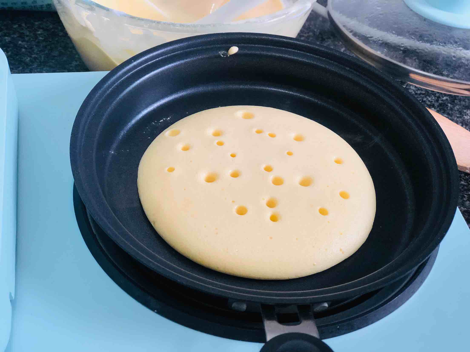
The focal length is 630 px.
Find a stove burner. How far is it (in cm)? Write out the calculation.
Location: (234, 310)
Edge pixels: (93, 256), (397, 307)
Apparent span = sqrt((397 - 93)**2 + (307 - 256)**2) = 308 px
Real span ~ 17.3 cm
Depth = focal length * real span / apparent span = 630 * 17.3 / 308 = 35.4 cm
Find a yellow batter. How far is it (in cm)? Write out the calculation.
Location: (257, 192)
Edge pixels: (139, 172), (374, 213)
Apparent span = sqrt((374 - 139)**2 + (213 - 172)**2) = 239 px
Real span ~ 15.0 cm
Depth = focal length * real span / apparent span = 630 * 15.0 / 239 = 39.5 cm
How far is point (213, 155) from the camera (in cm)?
41.7
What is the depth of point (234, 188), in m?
0.395
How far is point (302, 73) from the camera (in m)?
0.471
